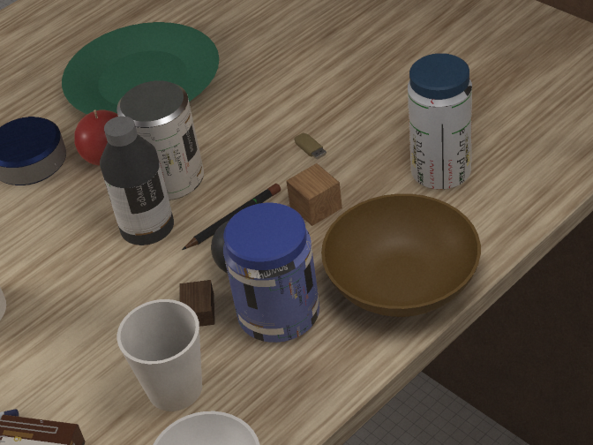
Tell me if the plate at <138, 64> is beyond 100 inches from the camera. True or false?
False
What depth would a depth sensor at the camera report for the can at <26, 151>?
48.1 inches
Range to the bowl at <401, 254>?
43.2 inches
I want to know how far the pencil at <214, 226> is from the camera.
45.1 inches
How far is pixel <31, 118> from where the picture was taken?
49.7 inches
